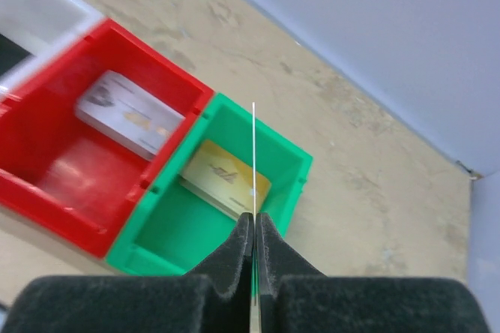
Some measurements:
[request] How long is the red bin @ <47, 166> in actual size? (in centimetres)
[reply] I'd say 18.3 cm.
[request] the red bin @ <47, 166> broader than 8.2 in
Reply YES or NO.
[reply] NO
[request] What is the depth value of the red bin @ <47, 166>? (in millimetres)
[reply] Roughly 298 mm from the viewpoint.
